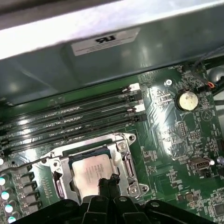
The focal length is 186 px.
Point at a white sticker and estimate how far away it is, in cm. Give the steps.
Position in the image: (106, 41)
Edge pixels: (72, 50), (138, 33)
Size in pixels = √((138 - 72)² + (50 - 33)²) = 68 px
Physical size ≈ 3.0 cm
Distance = focal length × physical size / size in pixels = 186 × 3.0 / 68 = 8.2 cm
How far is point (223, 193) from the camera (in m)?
0.199
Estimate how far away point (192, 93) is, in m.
0.190
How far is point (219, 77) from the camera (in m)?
0.212
